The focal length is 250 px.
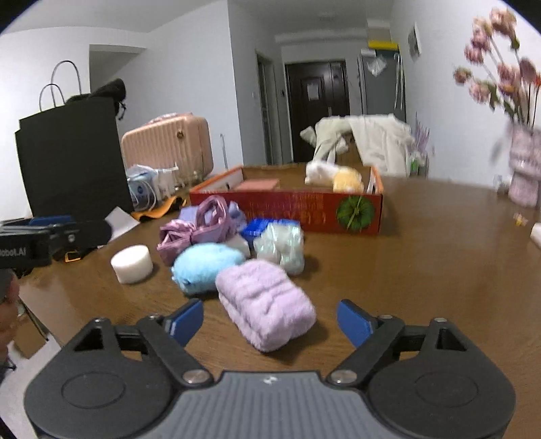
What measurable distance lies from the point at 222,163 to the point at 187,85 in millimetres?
1164

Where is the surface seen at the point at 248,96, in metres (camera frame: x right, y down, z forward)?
(-0.300, -1.916, 2.844)

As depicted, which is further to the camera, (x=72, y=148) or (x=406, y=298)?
(x=72, y=148)

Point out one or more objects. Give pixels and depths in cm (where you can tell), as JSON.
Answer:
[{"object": "pink suitcase", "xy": [169, 145], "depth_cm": 70.9}, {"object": "small blue packet", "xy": [255, 228]}, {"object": "lilac towel", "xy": [265, 304], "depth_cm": 18.9}, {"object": "translucent mesh ball", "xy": [281, 248]}, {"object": "red cardboard box", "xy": [304, 211], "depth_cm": 37.3}, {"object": "blue plush", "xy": [206, 267], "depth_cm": 26.5}]

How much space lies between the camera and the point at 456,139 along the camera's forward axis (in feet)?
3.593

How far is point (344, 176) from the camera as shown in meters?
0.478

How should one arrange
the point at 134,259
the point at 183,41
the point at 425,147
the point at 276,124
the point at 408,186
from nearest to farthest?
the point at 134,259 → the point at 408,186 → the point at 425,147 → the point at 183,41 → the point at 276,124

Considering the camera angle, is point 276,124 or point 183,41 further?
point 276,124

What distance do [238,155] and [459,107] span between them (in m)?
2.440

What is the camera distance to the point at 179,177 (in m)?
0.679

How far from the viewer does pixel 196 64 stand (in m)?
2.419

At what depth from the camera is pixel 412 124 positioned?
2155mm

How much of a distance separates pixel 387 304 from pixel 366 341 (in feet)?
0.590

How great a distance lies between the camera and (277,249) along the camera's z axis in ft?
0.924

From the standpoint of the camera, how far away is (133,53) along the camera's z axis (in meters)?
2.454

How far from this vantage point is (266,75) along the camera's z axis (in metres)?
3.443

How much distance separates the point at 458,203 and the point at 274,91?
4.121 meters

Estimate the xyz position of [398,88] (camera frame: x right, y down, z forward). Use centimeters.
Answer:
(151.6, -185.7, 228.7)
